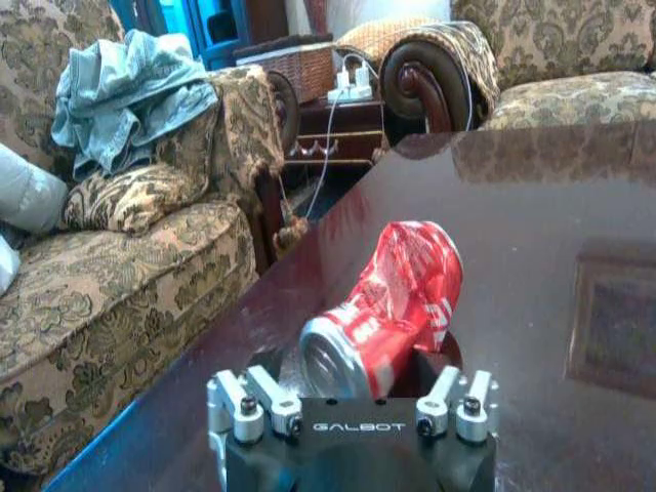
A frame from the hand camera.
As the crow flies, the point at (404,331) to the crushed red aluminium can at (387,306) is 1.9 cm.
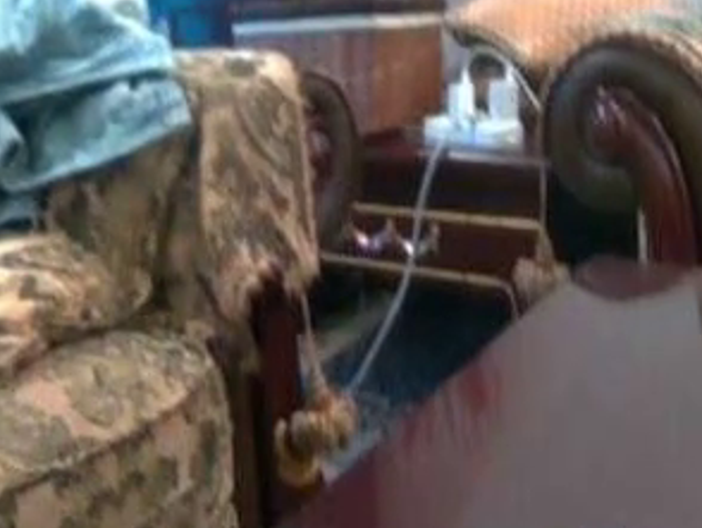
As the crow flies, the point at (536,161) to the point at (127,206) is 74.8 cm.
